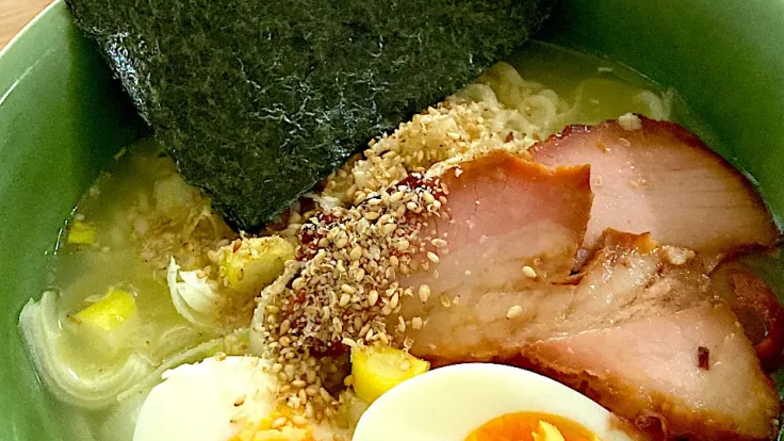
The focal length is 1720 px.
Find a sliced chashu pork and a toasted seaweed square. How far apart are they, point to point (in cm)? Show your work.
Sliced chashu pork: at (588, 316), depth ≈ 32.0 cm
Toasted seaweed square: at (312, 11), depth ≈ 36.3 cm
Offset in the image plane ≈ 8.1 cm
Depth offset = 36.3 - 32.0 = 4.3 cm
Distance = √(offset in the image plane² + depth offset²) = √(8.1² + 4.3²) = 9.2 cm
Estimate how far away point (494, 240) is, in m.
0.329
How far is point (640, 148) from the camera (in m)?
0.344
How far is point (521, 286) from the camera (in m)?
0.324
